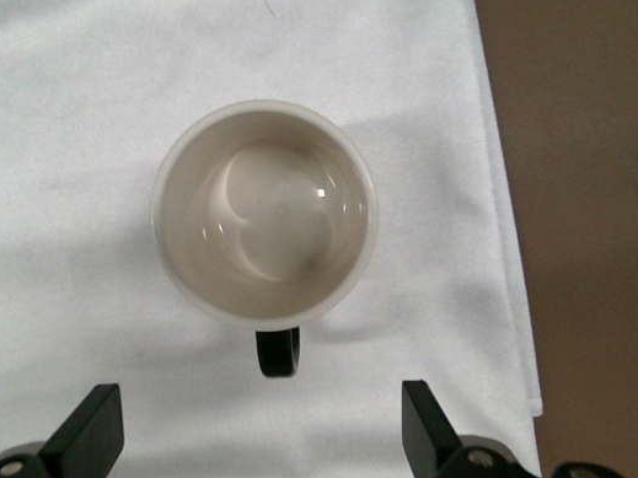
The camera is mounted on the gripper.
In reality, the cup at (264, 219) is 0.099m wide.
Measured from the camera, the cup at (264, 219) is 0.282m away.
